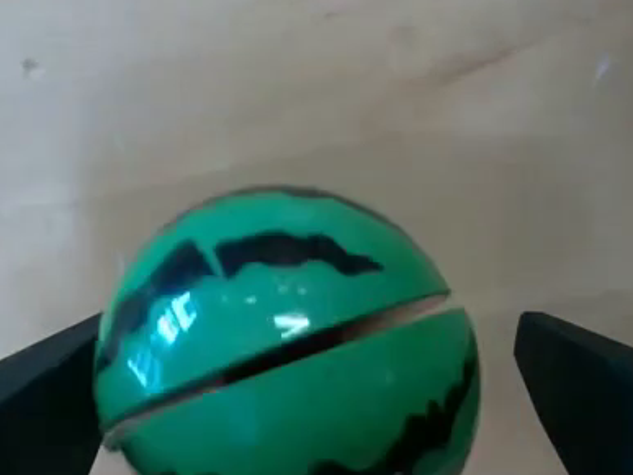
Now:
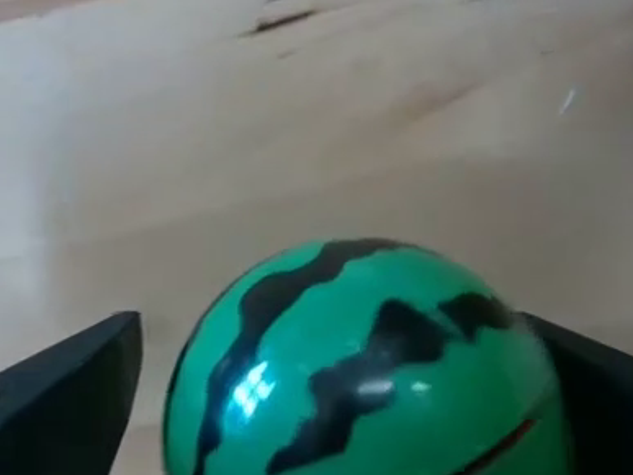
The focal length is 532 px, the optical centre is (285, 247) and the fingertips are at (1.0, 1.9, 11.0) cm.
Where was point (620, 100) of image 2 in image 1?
out of view
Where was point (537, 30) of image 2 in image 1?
out of view
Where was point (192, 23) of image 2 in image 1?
out of view
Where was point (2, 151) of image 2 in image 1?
[57, 99]
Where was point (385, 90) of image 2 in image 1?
[424, 53]
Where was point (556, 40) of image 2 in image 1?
[593, 8]
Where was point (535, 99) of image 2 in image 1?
[569, 66]
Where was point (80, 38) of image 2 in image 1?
out of view
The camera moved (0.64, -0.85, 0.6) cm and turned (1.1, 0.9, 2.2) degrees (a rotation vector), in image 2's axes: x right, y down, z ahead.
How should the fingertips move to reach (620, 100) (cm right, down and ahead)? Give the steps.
Match in image 1: out of view, so can't triangulate
Depth by eye ≈ 11.0 cm
Right of the camera = (x − centre x) × depth / focal length = (620 − 285) × 11.0 / 532 = 6.9 cm
Down from the camera = (y − centre y) × depth / focal length = (100 − 247) × 11.0 / 532 = -3.0 cm
Offset = (right, down, depth) − fingertips = (6.9, -3.0, 11.0) − (1.0, 1.9, 11.0) = (5.9, -4.9, 0.0) cm
Between the fingers? no
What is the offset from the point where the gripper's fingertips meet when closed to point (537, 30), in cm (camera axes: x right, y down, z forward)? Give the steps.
Match in image 1: out of view, so can't triangulate
Depth by eye ≈ 10.7 cm
Right of the camera = (x − centre x) × depth / focal length = (537 − 285) × 10.7 / 532 = 5.1 cm
Down from the camera = (y − centre y) × depth / focal length = (30 − 247) × 10.7 / 532 = -4.4 cm
Offset = (right, down, depth) − fingertips = (5.1, -4.4, 10.7) − (1.0, 1.9, 11.0) = (4.1, -6.3, -0.3) cm
Between the fingers? no
